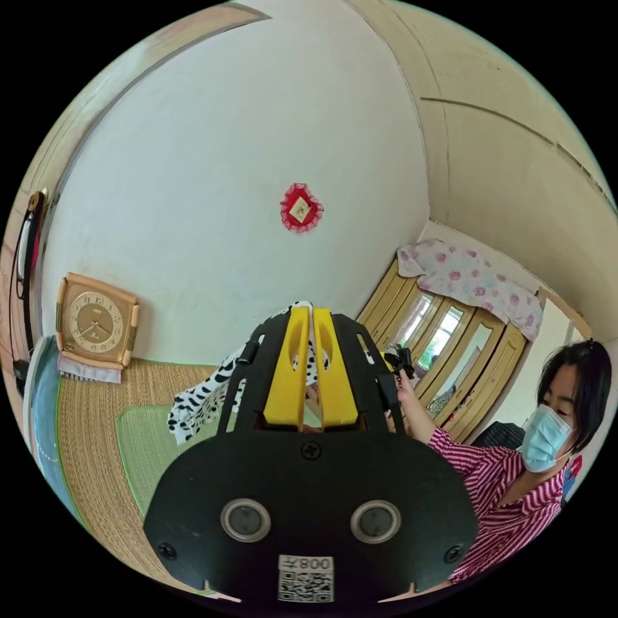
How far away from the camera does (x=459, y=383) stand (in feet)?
4.503

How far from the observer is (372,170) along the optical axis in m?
1.094

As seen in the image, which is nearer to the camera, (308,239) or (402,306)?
(308,239)

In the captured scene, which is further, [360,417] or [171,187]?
[171,187]

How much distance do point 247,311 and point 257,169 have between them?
79.6 centimetres

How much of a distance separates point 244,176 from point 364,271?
55.90 inches

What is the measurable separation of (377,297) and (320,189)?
4.901 feet

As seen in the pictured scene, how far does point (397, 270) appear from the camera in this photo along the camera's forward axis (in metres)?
2.024

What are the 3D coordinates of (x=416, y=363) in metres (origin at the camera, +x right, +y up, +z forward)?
(1.140, -0.530, 1.727)

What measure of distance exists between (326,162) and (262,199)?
0.477m

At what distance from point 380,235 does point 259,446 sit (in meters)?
1.932

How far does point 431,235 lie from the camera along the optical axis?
2.312m

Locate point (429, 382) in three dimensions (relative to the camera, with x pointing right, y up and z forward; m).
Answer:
(1.246, -0.724, 1.602)

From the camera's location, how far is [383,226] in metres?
1.579

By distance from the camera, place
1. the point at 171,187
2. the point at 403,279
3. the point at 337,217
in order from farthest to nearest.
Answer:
1. the point at 403,279
2. the point at 337,217
3. the point at 171,187

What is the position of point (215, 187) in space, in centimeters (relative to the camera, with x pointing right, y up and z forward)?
(-41.4, 54.6, 59.9)

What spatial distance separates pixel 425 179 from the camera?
5.383 feet

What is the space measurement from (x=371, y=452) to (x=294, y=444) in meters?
0.025

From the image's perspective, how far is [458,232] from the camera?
6.843 feet

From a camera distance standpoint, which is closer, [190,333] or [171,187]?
[171,187]

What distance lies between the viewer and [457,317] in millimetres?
1583

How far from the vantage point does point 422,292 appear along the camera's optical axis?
1830 mm

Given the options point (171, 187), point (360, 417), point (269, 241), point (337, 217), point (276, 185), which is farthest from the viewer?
point (337, 217)
